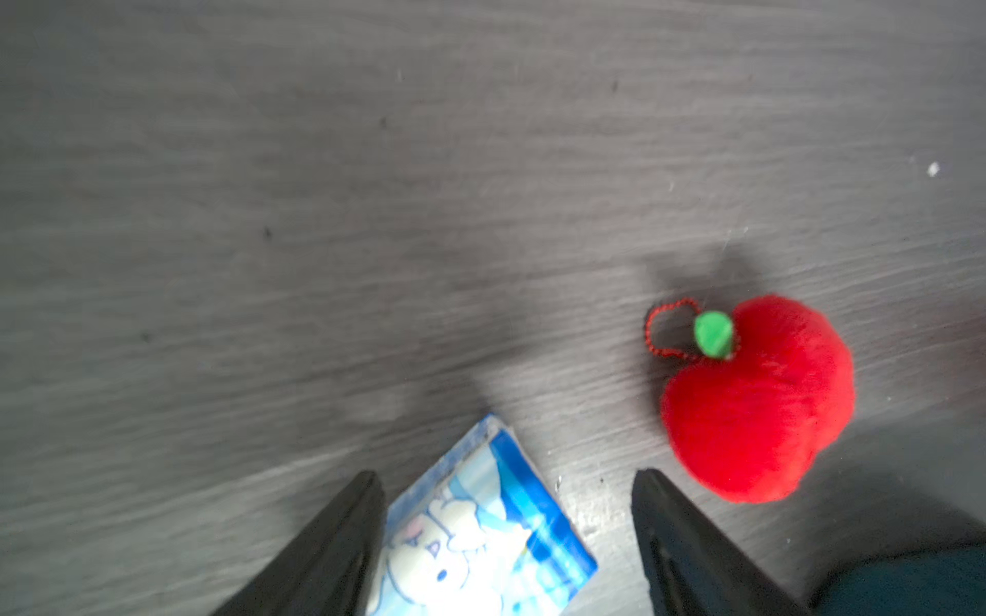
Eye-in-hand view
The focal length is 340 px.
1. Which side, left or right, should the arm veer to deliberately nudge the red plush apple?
Right.
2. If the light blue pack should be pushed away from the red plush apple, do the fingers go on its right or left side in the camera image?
Right.
